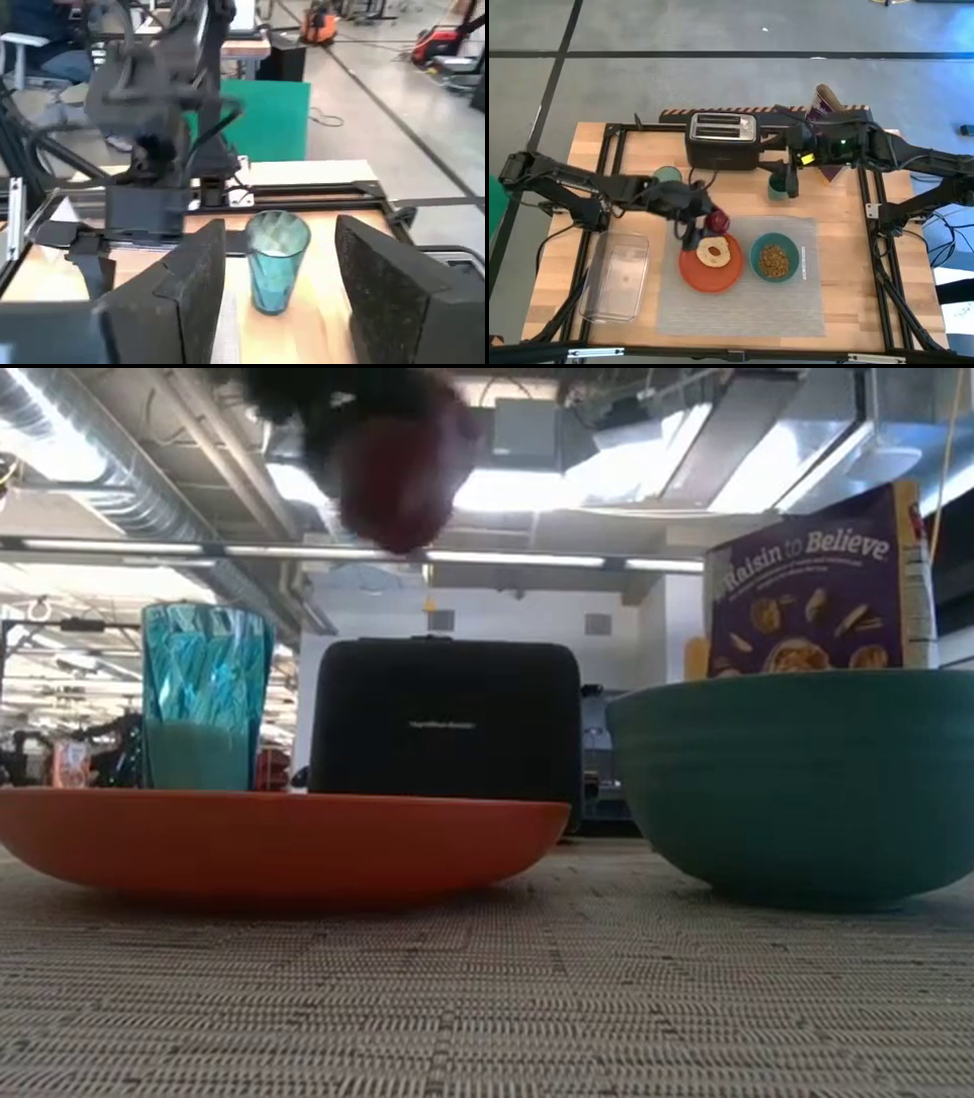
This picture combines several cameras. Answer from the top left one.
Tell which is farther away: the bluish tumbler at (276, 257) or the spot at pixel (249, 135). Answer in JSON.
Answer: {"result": "spot at pixel (249, 135)"}
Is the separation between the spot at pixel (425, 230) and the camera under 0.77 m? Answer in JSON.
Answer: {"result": false}
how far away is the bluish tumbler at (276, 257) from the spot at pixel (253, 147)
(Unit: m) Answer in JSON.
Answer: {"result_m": 1.63}
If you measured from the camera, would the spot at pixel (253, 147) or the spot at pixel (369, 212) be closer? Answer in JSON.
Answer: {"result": "spot at pixel (369, 212)"}
